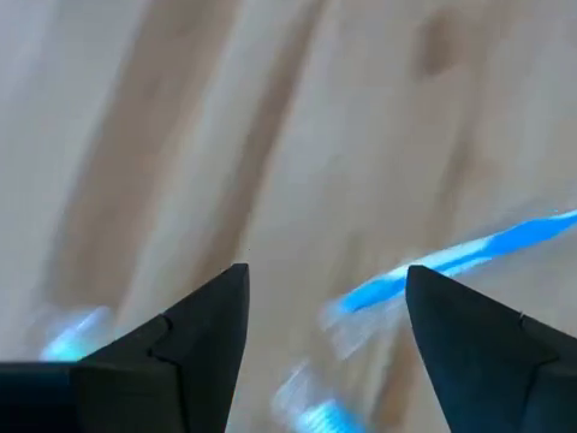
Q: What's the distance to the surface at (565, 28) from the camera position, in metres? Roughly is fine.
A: 0.22
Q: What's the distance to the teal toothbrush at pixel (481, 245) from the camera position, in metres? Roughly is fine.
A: 0.20
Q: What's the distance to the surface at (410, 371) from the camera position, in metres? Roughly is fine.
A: 0.19
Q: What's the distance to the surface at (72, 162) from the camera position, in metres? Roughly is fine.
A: 0.19
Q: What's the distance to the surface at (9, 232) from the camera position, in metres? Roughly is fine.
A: 0.19
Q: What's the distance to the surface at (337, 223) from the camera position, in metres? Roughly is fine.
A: 0.20
